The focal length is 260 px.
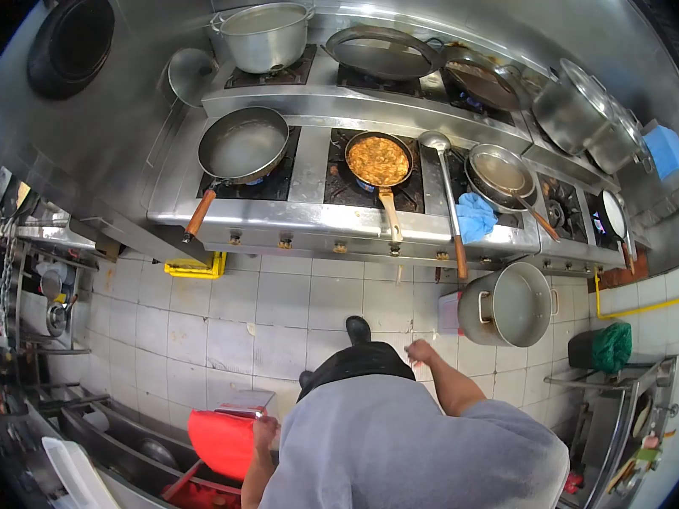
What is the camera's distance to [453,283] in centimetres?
146.4

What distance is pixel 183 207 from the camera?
70.7cm

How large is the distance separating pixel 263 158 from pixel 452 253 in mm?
687

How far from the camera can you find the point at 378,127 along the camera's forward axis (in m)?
0.825

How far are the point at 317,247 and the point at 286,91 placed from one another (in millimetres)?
568

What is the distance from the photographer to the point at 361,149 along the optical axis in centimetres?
73.5

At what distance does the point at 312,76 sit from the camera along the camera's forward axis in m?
0.765

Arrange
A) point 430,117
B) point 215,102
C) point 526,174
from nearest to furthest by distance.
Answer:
point 526,174
point 215,102
point 430,117

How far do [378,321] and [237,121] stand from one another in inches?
46.63

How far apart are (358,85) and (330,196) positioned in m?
0.418

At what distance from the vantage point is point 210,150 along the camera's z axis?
66.8 centimetres

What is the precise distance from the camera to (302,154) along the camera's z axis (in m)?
0.777

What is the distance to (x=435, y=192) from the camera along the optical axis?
760 mm

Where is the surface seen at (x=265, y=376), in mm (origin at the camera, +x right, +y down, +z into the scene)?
(-397, 647, 1244)

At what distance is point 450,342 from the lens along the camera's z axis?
1.352 m

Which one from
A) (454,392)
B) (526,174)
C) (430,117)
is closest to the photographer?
(454,392)

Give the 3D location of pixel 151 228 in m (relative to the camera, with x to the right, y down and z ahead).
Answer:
(-0.639, -0.090, 0.717)

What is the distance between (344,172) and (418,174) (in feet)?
0.765

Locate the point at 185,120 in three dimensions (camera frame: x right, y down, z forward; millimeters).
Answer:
(-587, -507, 765)

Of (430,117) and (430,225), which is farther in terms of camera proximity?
(430,117)

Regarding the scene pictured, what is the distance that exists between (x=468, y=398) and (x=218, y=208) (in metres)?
1.142

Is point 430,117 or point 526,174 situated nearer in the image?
point 526,174
